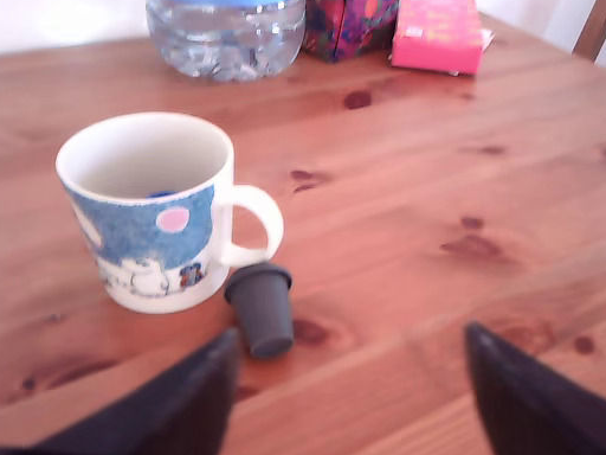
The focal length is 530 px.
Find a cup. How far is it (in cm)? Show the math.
Position in the image: (144, 177)
Opposite edges: (125, 115), (214, 292)
Span in pixels = √((214 - 125)² + (292 - 115)²) = 198 px
Real span ≈ 10.7 cm
Distance from the camera = focal length × real span / span in pixels = 530 × 10.7 / 198 = 28.6 cm
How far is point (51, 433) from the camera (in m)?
0.232
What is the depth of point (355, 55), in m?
0.578
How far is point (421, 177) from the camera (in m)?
0.408
